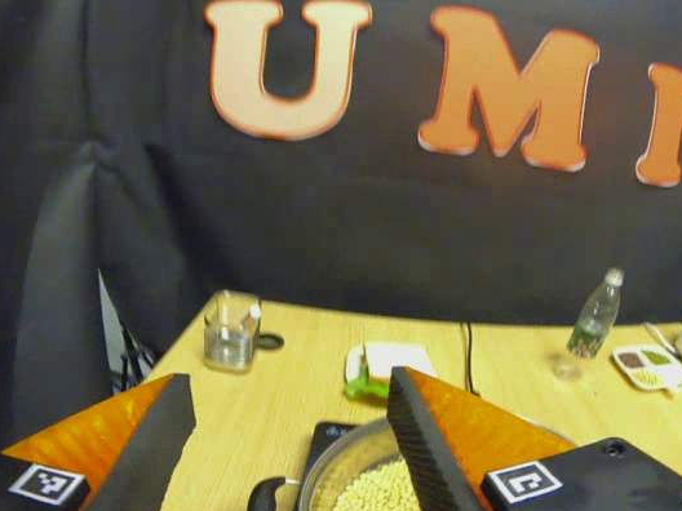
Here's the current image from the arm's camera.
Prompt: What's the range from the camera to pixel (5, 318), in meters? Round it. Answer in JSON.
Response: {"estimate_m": 0.56}

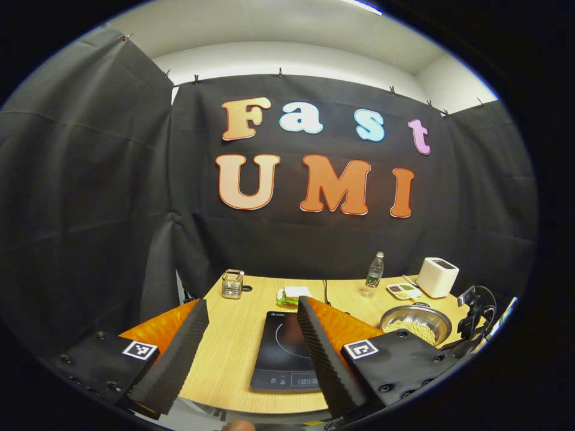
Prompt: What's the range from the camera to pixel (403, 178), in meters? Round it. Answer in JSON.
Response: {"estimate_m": 0.95}

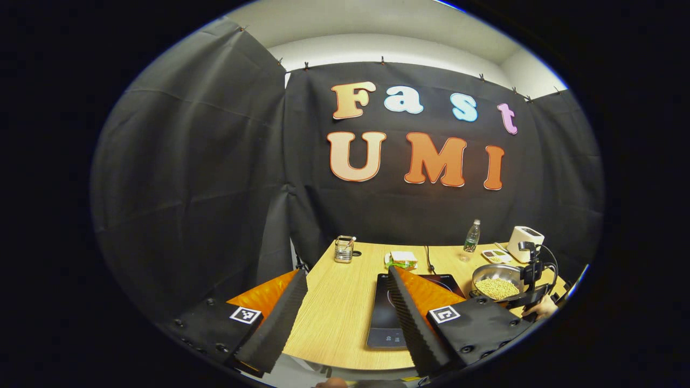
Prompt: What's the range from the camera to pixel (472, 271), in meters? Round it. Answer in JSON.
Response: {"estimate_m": 0.51}

